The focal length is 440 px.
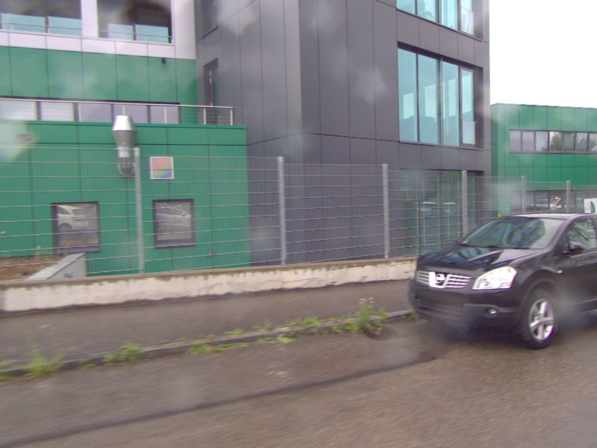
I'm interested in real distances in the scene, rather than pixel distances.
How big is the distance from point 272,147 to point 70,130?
5808 millimetres

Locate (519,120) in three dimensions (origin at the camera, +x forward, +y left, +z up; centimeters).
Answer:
(2974, -1511, 678)

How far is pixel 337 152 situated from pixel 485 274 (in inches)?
320

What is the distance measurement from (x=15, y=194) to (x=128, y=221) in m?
3.03

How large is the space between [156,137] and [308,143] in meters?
4.79

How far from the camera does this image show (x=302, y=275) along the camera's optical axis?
835cm

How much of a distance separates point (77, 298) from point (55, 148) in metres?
7.75

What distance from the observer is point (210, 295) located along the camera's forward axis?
7.56m

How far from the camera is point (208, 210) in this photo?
14097 millimetres

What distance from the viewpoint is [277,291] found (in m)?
8.06

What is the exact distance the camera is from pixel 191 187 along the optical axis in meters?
13.9

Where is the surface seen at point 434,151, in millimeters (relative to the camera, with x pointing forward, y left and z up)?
(16042, -4984, 2548)

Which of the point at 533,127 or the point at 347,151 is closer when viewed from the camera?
the point at 347,151

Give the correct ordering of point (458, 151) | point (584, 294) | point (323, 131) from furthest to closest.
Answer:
point (458, 151), point (323, 131), point (584, 294)

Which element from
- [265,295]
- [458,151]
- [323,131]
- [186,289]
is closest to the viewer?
[186,289]

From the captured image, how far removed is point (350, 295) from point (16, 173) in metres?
9.99

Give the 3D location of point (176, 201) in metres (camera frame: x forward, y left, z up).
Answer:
(14.06, 3.88, 0.68)

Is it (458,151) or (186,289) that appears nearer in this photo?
(186,289)

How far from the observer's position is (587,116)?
31.6 meters

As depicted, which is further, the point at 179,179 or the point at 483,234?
the point at 179,179

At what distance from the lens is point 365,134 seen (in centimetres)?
1366

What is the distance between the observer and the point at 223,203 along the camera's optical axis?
1421 centimetres

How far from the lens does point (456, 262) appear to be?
5493 mm
